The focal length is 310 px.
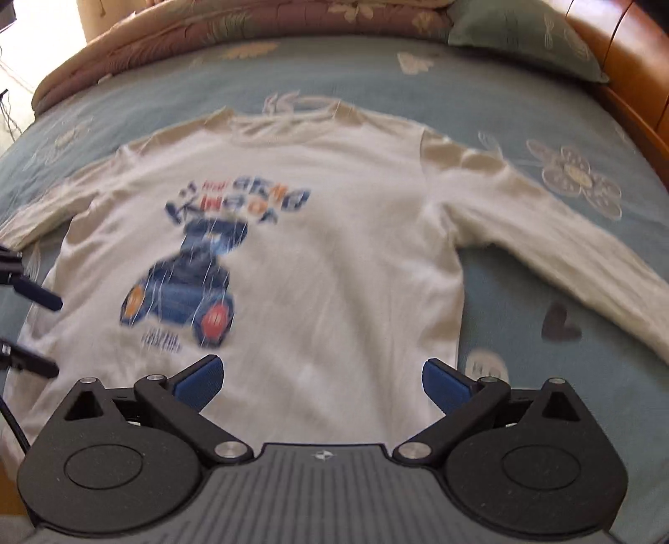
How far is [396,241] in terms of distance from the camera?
0.219 metres

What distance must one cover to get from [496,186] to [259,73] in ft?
1.318

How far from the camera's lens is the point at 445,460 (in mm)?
57

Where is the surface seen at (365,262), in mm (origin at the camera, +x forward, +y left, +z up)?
(214, -29, 18)

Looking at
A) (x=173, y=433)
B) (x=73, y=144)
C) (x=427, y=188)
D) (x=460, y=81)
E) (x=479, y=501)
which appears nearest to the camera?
(x=479, y=501)

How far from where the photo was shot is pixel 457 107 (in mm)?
319

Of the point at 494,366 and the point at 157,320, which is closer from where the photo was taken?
the point at 494,366

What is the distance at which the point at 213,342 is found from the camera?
19.7 cm

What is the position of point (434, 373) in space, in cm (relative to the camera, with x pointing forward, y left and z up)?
(11.6, -4.5, -3.4)

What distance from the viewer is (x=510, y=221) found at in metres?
0.208

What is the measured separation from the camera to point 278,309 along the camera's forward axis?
206 millimetres

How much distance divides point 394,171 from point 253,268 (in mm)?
146

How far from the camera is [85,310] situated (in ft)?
0.720

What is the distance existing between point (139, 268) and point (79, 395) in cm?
19.4

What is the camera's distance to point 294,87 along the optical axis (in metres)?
0.364

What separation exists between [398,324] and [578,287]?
15.5cm

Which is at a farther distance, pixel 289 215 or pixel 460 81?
pixel 460 81
